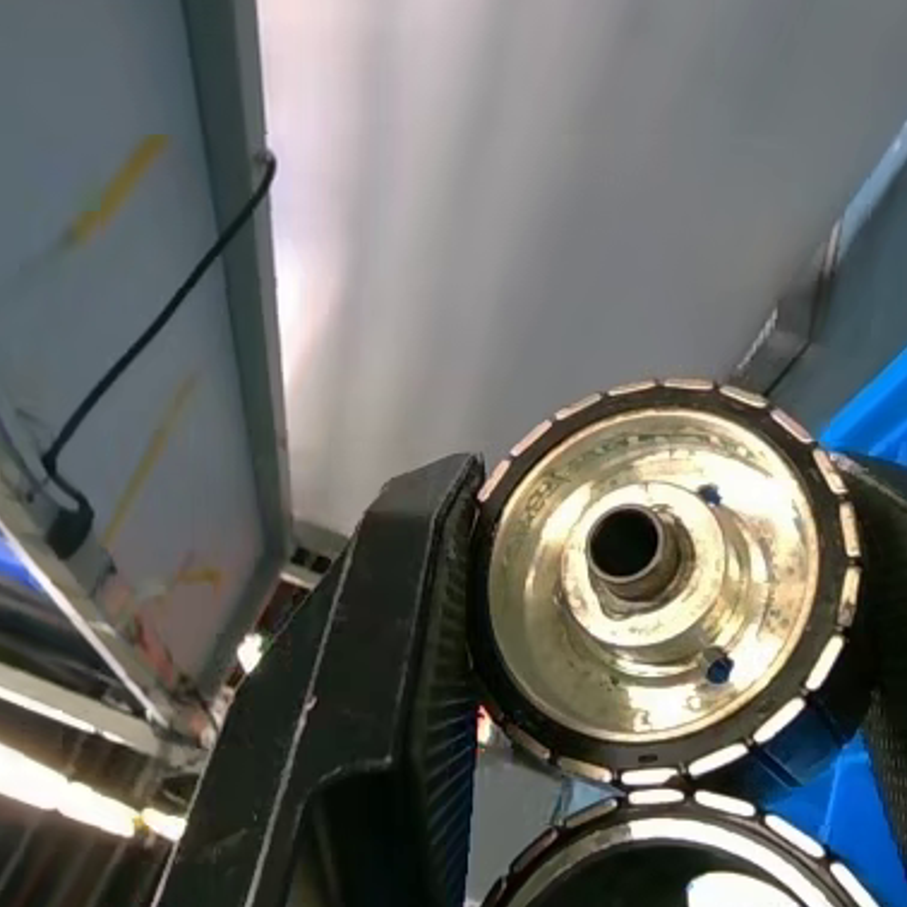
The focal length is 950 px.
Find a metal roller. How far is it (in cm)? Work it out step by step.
Location: (665, 608)
Edge pixels: (669, 382), (669, 781)
Span in the image = 781 - 382 = 399 px
Actual span ≈ 3.7 cm
Depth = focal length · actual span / span in the image = 950 · 3.7 / 399 = 8.8 cm
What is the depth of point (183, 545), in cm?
90.2
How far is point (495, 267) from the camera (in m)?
0.799
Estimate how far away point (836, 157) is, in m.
0.623
